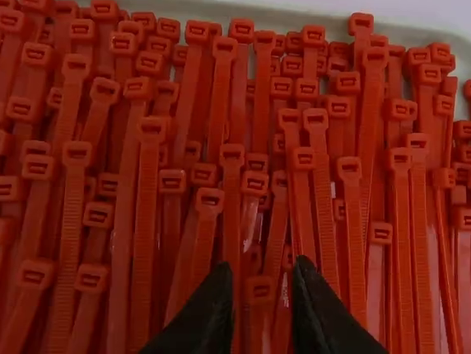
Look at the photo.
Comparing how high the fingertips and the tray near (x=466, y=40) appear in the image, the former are lower.
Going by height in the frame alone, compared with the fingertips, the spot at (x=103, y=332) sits lower.
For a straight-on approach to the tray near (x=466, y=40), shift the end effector 0.091 metres right and 0.058 metres up.
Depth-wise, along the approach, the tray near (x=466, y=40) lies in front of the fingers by 0.082 metres.
